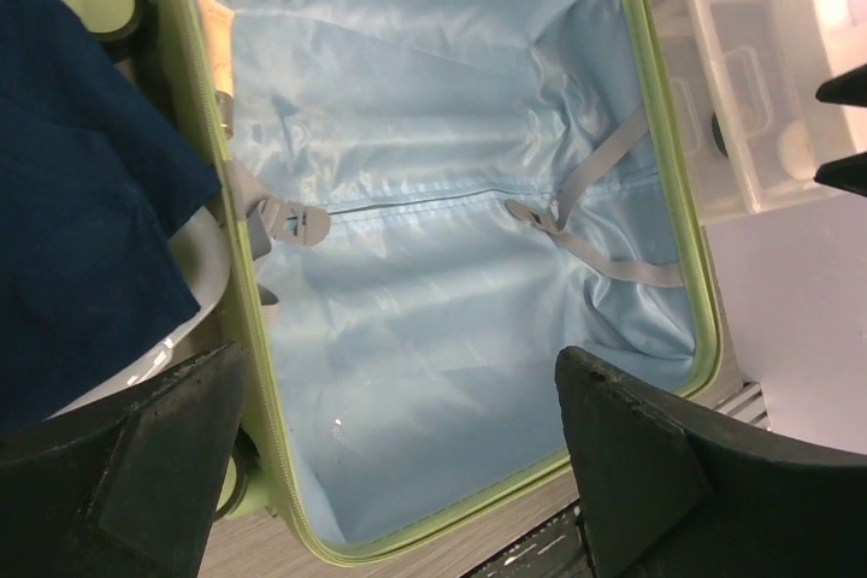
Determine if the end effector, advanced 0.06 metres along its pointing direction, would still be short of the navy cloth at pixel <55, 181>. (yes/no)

yes

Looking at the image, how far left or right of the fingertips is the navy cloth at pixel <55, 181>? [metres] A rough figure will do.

left: 0.16

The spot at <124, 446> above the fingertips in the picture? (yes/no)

no

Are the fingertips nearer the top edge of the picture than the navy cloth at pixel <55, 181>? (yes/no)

no

